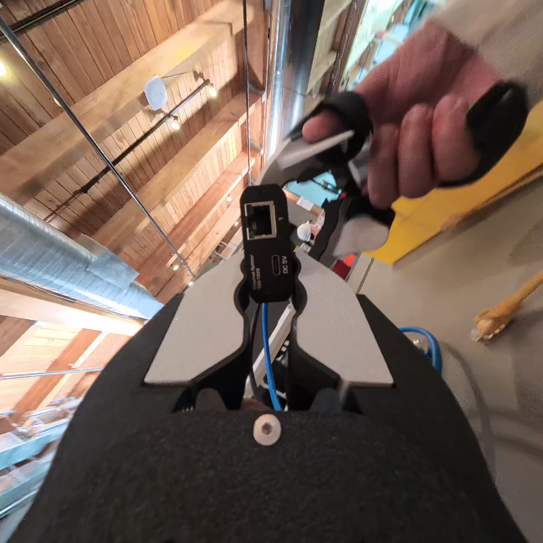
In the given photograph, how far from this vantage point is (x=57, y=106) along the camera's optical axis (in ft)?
6.791

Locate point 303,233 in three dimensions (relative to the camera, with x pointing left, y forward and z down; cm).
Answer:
(-43.3, 310.3, -52.2)

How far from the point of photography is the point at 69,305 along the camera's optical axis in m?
2.653

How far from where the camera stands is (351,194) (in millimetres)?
213

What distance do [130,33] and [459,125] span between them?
345.5 cm

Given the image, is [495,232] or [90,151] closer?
[495,232]

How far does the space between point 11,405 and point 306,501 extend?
5.317m

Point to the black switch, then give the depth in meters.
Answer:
(265,249), 0.104 meters

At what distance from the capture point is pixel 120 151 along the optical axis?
109.28 inches

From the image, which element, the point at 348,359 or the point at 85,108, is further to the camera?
the point at 85,108

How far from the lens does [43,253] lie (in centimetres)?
174.0

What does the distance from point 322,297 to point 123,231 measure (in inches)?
144.57

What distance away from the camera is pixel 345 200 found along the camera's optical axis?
0.207 m

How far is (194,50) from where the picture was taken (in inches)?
100.29

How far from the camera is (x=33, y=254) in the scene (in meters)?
1.683

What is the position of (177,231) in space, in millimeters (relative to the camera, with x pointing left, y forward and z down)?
(1883, 4547, -799)

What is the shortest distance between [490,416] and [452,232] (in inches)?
9.50

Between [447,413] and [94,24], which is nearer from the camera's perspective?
[447,413]
